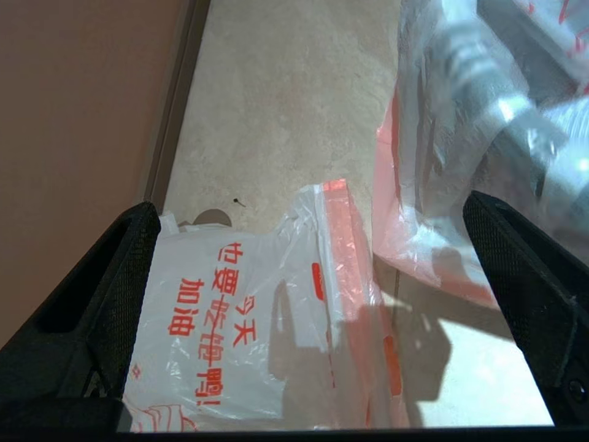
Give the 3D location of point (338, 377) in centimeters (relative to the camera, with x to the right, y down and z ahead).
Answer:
(3.4, 12.4, 31.9)

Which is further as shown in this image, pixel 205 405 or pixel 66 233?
pixel 66 233

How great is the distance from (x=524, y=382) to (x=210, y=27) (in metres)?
0.56

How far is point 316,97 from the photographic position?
48.2 centimetres

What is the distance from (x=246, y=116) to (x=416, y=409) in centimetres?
37.7

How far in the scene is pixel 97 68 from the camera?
0.44 m

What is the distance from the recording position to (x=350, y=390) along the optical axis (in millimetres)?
318

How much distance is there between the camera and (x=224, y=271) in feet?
1.13

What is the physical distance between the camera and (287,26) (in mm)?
515

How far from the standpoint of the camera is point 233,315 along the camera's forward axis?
33.9cm

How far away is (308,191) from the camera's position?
16.47 inches

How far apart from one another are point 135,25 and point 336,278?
0.40 meters

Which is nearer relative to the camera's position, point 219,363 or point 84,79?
point 219,363

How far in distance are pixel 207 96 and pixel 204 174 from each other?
0.377 feet

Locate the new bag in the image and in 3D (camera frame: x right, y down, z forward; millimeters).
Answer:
(226,307), at (-59, 73, 337)

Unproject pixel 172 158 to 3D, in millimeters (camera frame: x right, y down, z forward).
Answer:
(-165, -85, 533)

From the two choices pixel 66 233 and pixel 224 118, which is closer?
pixel 66 233

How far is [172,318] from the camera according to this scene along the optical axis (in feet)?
1.05
